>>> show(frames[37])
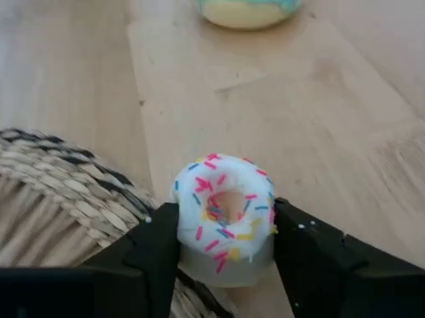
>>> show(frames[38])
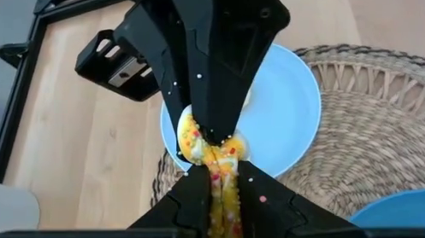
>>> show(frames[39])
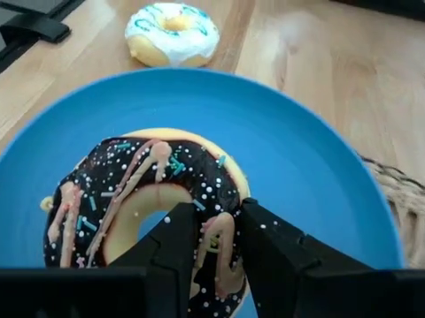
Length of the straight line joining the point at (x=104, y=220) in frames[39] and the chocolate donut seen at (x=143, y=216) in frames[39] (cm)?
1.3 cm
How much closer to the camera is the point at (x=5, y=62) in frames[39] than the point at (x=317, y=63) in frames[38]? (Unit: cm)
10.9 cm
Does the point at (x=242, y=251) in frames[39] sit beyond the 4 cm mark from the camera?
yes
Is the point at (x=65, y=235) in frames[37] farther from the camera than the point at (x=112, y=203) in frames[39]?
yes
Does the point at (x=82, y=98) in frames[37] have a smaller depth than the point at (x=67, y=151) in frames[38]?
yes
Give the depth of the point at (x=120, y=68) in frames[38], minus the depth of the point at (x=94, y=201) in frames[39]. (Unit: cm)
10.3 cm
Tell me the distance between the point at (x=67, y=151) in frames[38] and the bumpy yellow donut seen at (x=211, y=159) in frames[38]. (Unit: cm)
37.1 cm
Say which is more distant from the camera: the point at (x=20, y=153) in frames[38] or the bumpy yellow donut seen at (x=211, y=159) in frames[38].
the point at (x=20, y=153) in frames[38]
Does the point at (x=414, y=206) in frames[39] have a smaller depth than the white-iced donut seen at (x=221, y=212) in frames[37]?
no
